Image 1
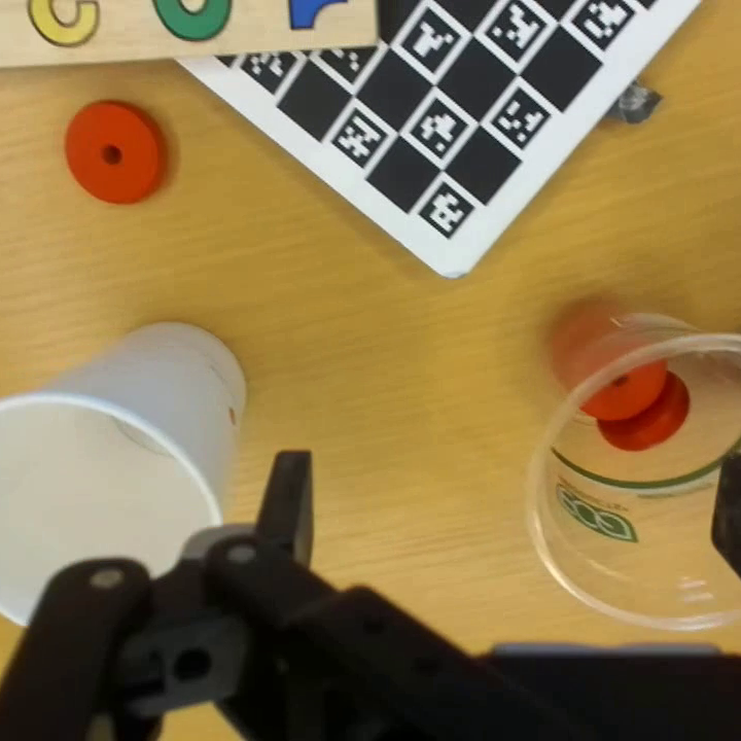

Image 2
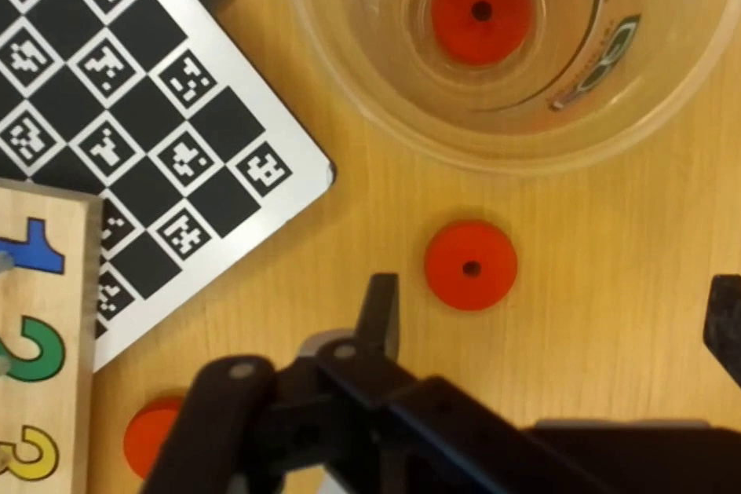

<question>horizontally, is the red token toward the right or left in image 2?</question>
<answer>left</answer>
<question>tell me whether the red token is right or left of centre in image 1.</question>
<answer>left</answer>
